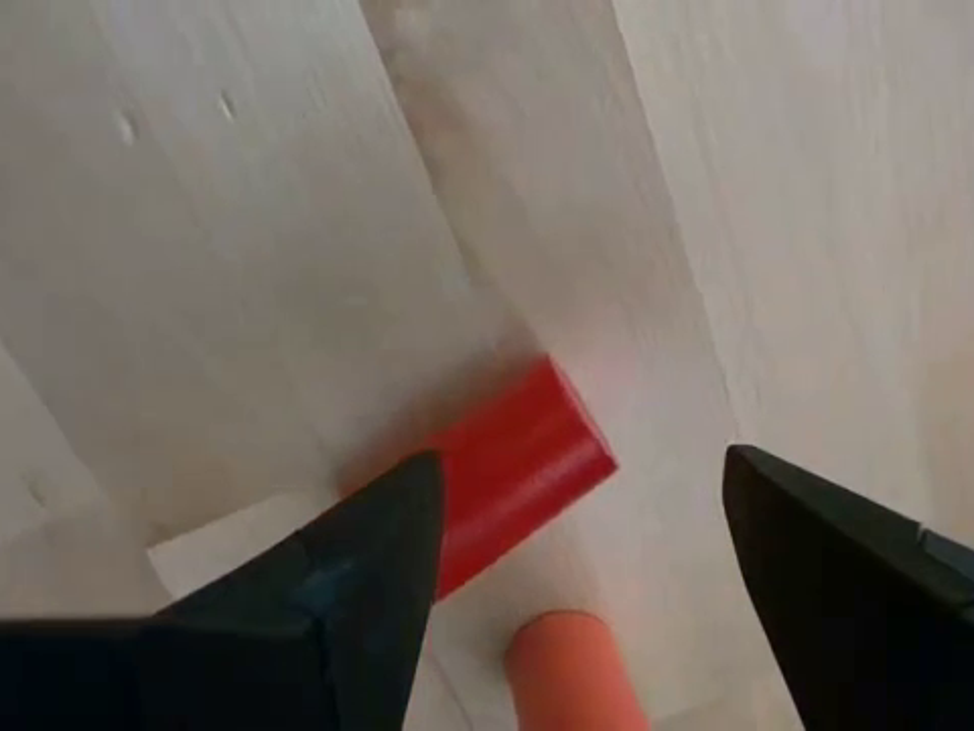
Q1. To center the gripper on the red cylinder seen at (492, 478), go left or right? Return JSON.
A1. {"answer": "left"}

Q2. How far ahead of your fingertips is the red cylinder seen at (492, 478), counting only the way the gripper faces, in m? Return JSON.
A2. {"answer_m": 0.020}

